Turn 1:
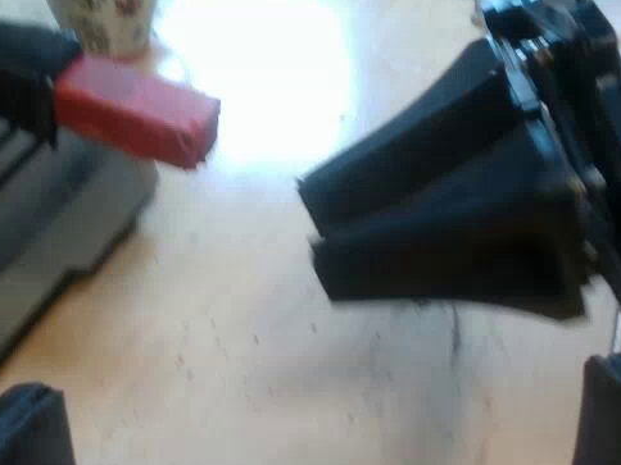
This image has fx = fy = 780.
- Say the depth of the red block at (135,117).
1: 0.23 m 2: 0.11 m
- 1: 0.23 m
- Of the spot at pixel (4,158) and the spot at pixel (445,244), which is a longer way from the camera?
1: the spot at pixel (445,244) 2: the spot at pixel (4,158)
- 2: the spot at pixel (4,158)
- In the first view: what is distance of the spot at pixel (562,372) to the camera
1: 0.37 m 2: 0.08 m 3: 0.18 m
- 1: 0.37 m
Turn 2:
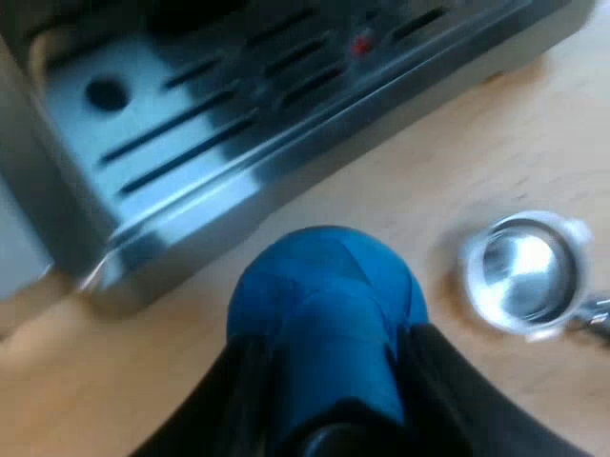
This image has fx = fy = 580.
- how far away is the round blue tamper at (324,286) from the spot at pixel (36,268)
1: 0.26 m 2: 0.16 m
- 2: 0.16 m
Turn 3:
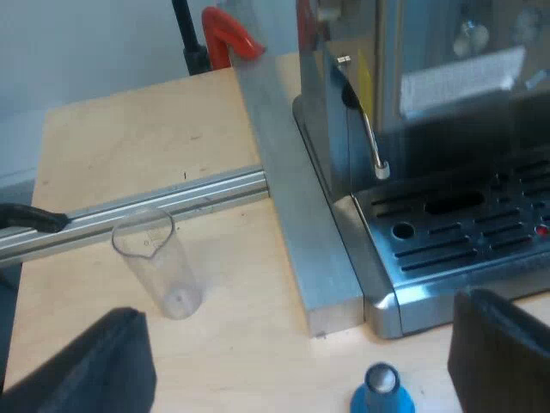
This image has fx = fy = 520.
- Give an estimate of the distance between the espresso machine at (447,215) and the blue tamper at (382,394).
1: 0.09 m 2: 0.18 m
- 2: 0.18 m
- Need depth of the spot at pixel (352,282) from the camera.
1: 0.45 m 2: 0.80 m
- 1: 0.45 m
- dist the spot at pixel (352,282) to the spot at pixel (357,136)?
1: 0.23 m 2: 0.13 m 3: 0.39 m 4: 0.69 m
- 2: 0.13 m
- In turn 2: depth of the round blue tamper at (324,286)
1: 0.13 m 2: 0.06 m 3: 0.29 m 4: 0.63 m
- 1: 0.13 m
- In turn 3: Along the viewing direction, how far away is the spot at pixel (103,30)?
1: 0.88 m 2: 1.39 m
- 2: 1.39 m
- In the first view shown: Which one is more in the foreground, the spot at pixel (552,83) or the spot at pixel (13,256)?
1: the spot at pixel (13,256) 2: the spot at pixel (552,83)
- 2: the spot at pixel (552,83)
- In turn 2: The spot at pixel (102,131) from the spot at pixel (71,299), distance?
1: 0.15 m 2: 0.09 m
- 2: 0.09 m
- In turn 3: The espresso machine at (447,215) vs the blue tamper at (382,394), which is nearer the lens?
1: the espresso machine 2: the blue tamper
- 2: the blue tamper
